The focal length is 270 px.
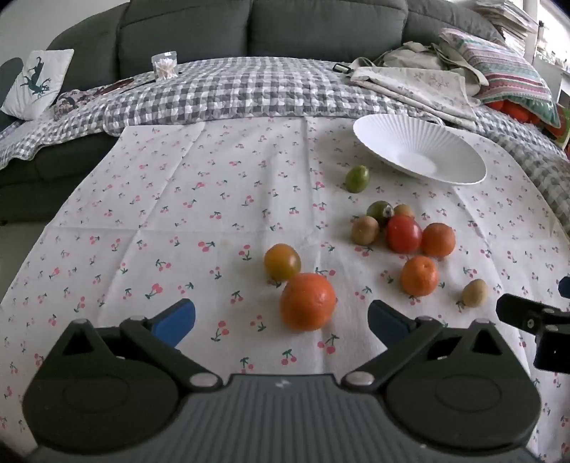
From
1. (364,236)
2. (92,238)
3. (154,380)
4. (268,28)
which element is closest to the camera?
(154,380)

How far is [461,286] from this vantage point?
0.693 feet

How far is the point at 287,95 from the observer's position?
1.523ft

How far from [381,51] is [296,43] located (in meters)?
0.311

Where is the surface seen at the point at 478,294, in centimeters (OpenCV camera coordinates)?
(17.6, 5.0, 18.5)

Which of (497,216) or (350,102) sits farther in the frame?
(350,102)

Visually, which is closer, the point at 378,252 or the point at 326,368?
the point at 326,368

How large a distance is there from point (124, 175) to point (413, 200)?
0.420 metres

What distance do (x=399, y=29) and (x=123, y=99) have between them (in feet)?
3.167

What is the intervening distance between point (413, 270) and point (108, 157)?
51.5cm

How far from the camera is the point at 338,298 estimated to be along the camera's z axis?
211 mm

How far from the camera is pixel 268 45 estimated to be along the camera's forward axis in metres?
0.785

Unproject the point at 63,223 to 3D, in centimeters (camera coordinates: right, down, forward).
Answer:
(-31.3, -2.3, 28.6)

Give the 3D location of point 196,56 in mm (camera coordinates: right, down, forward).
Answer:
(-325, -695, 799)

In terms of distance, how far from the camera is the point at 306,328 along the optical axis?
0.586ft

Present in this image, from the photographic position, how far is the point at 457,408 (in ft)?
0.136

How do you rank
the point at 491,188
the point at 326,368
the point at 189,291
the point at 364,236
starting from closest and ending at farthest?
1. the point at 326,368
2. the point at 189,291
3. the point at 364,236
4. the point at 491,188

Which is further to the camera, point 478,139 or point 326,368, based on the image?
point 478,139

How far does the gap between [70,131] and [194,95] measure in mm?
370

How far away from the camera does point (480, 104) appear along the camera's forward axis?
533 mm

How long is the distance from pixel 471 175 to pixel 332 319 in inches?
11.61

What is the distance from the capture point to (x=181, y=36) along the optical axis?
75.8cm

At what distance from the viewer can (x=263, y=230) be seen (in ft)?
0.878
